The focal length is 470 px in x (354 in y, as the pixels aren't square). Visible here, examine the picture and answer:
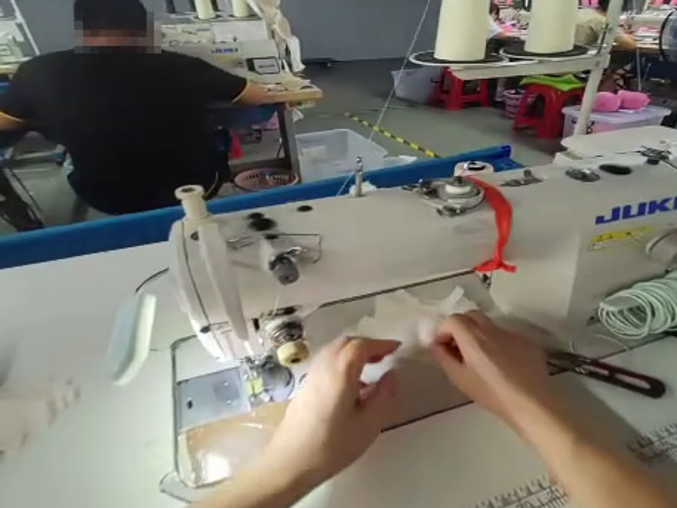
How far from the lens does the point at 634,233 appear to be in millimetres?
384

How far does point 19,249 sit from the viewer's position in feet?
2.385

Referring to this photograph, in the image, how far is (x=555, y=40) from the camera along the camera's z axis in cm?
52.4

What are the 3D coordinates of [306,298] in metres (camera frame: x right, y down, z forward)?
(-0.020, 0.038, 0.340)

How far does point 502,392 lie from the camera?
36.6 cm

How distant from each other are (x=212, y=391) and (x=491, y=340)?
250mm

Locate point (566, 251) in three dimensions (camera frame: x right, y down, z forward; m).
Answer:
(0.192, -0.004, 0.380)

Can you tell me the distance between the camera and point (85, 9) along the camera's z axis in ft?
3.904

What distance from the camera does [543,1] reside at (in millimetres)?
493

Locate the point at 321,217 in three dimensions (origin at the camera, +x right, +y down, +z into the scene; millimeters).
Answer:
(-10, -35, 319)

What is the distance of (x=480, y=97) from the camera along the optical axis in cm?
367.4

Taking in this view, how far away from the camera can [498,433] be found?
47.8cm

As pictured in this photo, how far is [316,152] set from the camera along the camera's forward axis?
2.371m

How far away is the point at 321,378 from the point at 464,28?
0.509 m
